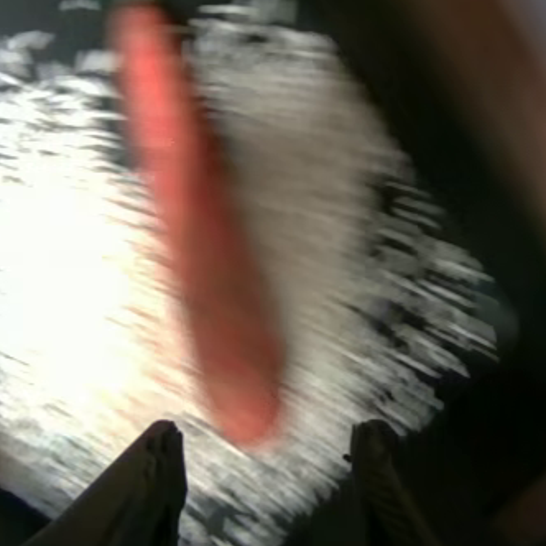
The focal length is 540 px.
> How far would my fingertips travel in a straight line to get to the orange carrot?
About 2.2 in.
